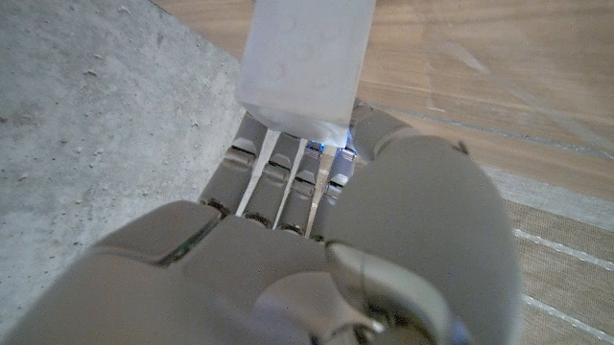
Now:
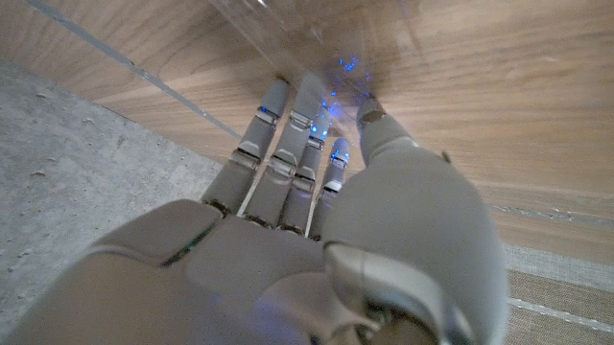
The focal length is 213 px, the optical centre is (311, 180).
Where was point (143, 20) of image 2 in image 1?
out of view
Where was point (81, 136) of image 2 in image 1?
[120, 30]
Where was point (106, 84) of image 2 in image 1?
out of view
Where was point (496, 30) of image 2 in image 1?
out of view
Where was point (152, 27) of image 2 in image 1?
out of view
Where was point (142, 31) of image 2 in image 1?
out of view
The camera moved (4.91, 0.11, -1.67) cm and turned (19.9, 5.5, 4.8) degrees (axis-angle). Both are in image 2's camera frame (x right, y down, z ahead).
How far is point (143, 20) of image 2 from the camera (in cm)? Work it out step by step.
In image 1: out of view, so can't triangulate
Depth ≈ 12.3 cm
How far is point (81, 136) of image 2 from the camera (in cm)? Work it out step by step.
In image 1: (120, 30)
Lens distortion: small, but non-square pixels can throw off triangulation
Depth ≈ 31.7 cm
